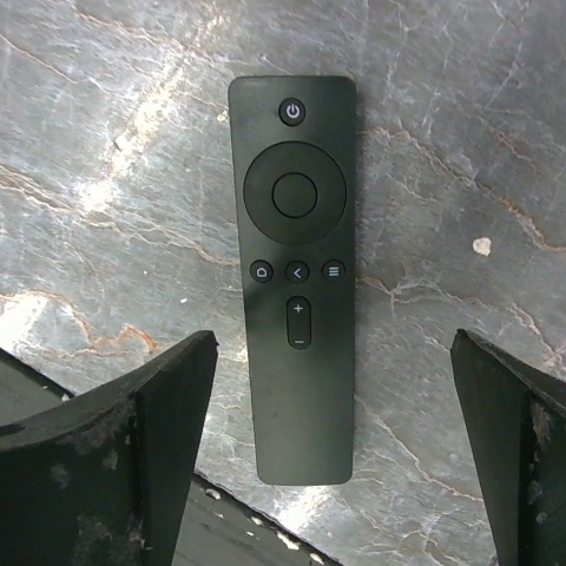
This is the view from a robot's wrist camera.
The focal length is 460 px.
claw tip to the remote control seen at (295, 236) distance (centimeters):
4
